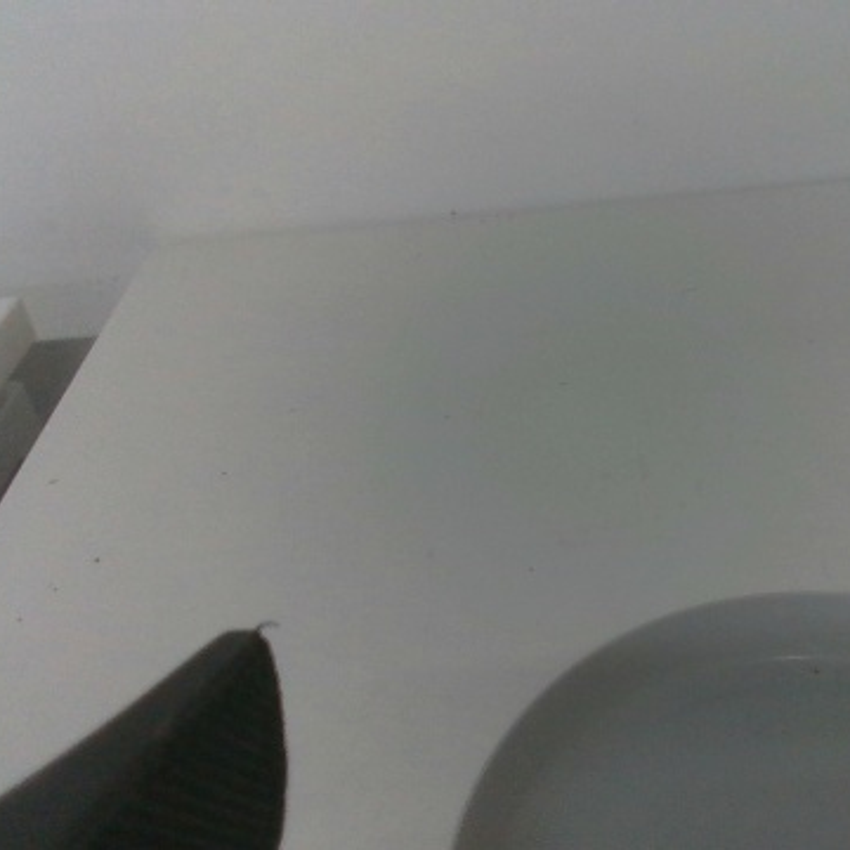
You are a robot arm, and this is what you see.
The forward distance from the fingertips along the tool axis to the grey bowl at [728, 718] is 5.8 in.
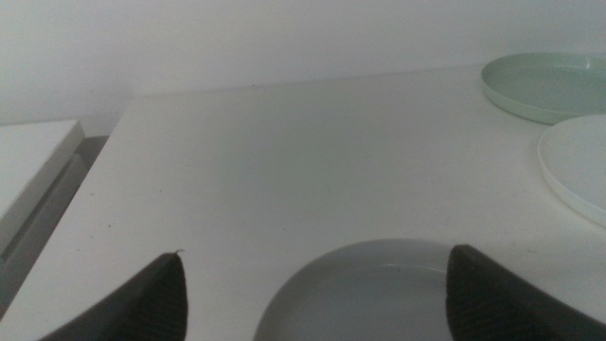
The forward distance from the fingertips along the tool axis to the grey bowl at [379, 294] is 5.6 in.
